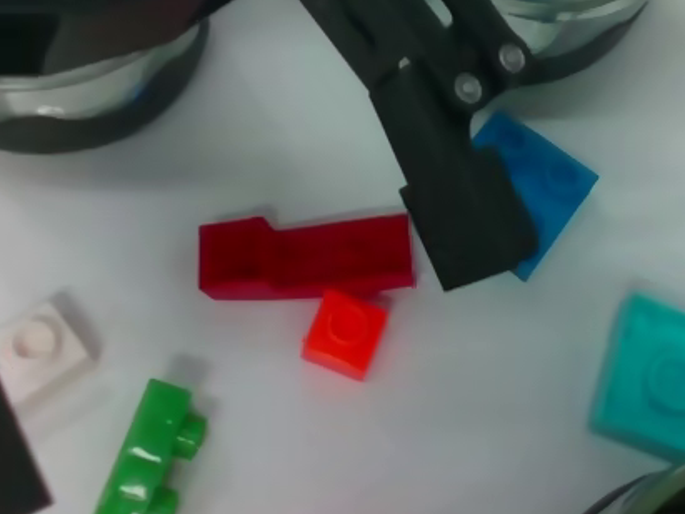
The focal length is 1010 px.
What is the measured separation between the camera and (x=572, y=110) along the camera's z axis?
0.261 m

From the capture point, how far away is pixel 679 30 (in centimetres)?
27.1

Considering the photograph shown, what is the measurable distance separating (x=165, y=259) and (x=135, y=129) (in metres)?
0.032

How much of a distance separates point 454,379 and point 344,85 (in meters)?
0.081

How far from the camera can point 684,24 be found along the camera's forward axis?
10.71 inches

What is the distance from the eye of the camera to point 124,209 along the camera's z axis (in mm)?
243

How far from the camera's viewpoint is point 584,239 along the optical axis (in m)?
0.248

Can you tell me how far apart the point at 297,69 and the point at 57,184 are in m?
0.065

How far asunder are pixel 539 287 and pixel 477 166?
0.089 m

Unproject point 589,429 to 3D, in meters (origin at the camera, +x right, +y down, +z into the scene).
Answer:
(0.057, 0.040, 0.232)

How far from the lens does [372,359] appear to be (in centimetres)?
23.4

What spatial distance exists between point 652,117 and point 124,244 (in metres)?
0.138

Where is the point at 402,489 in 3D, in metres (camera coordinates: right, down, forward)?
(0.013, 0.051, 0.225)

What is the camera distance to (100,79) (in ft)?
0.700

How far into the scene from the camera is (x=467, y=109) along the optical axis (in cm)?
16.0

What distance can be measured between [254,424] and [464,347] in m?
0.051

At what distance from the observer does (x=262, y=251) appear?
0.228m

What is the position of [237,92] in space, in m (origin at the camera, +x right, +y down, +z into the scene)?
(-0.026, -0.041, 0.255)
